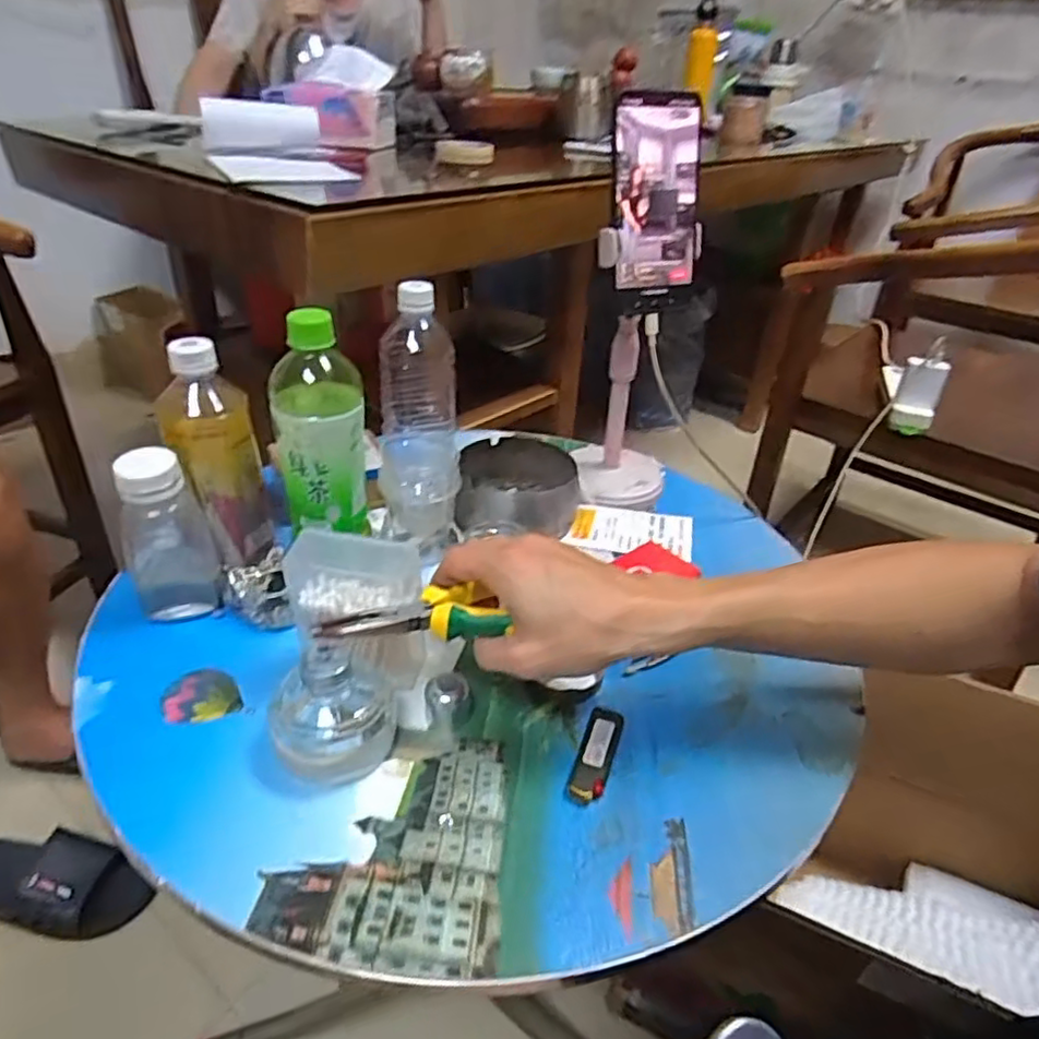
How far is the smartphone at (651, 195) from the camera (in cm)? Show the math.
Opposite edges: (661, 91), (658, 302)
True span across the view ≈ 16.7 cm
Span in pixels = √((661 − 658)² + (302 − 91)²) = 211 px
Focal length ≈ 700 px
Depth = focal length × true span / span in pixels = 700 × 16.7 / 211 = 55.4 cm
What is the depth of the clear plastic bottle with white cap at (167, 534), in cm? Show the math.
Opposite edges: (133, 449), (191, 619)
True span across the view ≈ 13.0 cm
Span in pixels = √((191 − 133)² + (619 − 449)²) = 180 px
Depth = focal length × true span / span in pixels = 700 × 13.0 / 180 = 50.6 cm
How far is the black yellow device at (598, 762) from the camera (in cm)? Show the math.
Opposite edges: (611, 710), (580, 805)
True span across the view ≈ 6.3 cm
Span in pixels = √((611 − 580)² + (805 − 710)²) = 100 px
Depth = focal length × true span / span in pixels = 700 × 6.3 / 100 = 44.1 cm
